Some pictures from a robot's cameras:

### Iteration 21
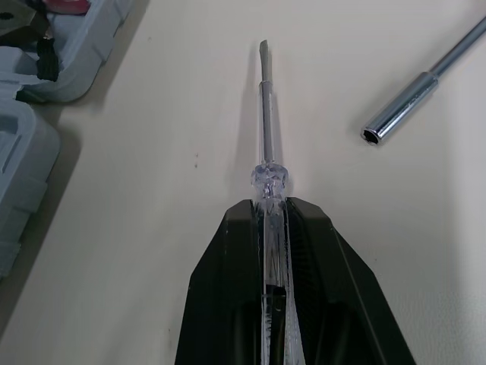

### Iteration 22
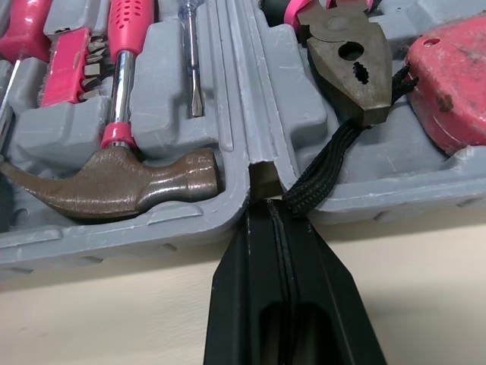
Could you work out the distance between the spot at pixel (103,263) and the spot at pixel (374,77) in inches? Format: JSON {"result_in": 4.2}
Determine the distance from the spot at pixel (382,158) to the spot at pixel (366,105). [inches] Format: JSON {"result_in": 0.7}
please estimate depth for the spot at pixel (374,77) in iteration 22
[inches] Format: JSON {"result_in": 3.8}
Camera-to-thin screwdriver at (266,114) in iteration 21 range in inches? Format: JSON {"result_in": 4.6}
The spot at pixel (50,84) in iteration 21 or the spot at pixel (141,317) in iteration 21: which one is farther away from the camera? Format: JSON {"result": "spot at pixel (50,84) in iteration 21"}
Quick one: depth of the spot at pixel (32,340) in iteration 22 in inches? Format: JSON {"result_in": 3.4}
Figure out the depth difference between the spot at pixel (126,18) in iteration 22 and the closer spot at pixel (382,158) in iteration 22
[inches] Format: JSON {"result_in": 1.6}
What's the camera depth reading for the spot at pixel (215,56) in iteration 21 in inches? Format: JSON {"result_in": 5.2}
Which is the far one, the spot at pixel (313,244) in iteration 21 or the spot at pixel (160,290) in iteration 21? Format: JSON {"result": "spot at pixel (160,290) in iteration 21"}
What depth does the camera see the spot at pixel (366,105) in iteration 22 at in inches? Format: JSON {"result_in": 3.6}
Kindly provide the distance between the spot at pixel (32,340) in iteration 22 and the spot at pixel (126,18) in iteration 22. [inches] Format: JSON {"result_in": 5.2}
